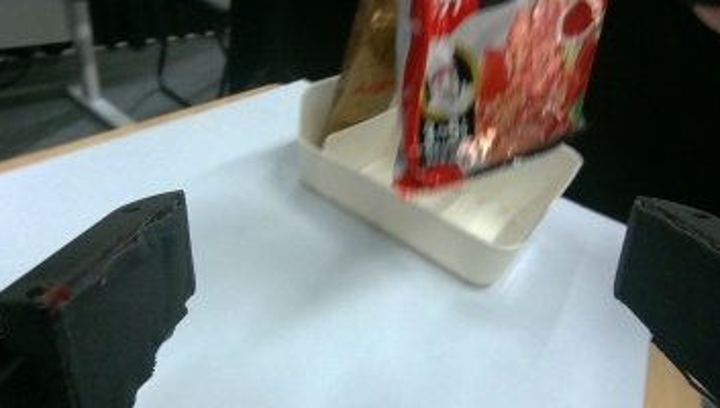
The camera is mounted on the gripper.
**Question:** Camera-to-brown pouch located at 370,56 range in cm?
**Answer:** Looks like 38.1 cm.

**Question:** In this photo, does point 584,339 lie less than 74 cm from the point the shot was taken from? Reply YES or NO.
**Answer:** YES.

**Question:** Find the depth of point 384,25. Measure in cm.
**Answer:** Looks like 37.4 cm.

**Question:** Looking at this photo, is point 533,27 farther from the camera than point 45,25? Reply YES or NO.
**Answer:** NO.

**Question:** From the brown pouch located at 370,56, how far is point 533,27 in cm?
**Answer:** That's roughly 17.1 cm.

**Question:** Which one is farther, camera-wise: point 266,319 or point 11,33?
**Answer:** Point 11,33 is the more distant one.

